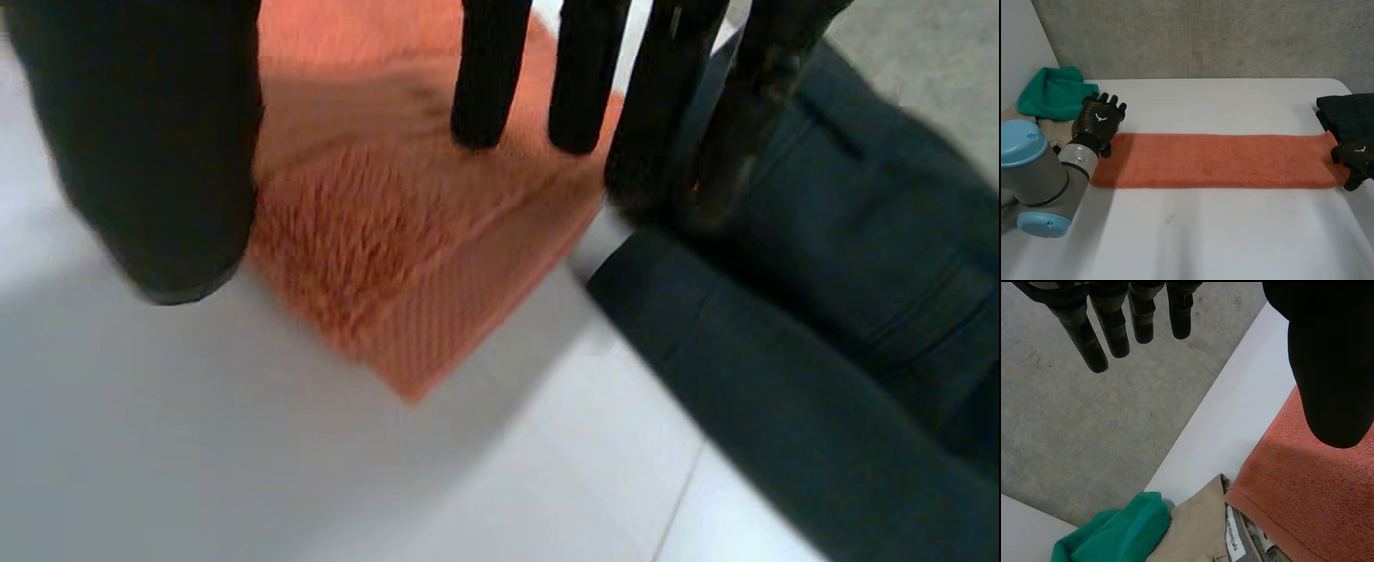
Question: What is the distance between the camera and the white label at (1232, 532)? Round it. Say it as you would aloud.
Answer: twenty-three centimetres

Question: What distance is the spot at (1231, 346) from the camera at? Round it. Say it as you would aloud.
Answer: sixty-eight centimetres

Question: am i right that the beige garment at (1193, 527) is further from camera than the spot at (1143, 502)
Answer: no

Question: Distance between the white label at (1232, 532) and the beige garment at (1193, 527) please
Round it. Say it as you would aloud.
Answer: seven centimetres

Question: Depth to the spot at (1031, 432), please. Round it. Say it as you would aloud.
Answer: fifty-six centimetres

